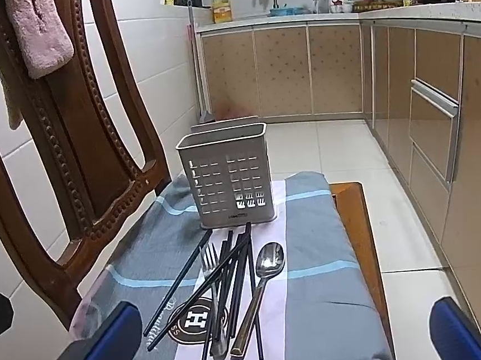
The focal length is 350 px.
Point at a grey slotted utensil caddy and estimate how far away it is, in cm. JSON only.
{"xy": [225, 161], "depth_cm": 53.7}
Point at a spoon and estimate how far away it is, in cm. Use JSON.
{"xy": [269, 264], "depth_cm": 47.5}
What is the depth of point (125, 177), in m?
0.552
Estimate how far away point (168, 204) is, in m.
0.660
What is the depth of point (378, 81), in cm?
181.1
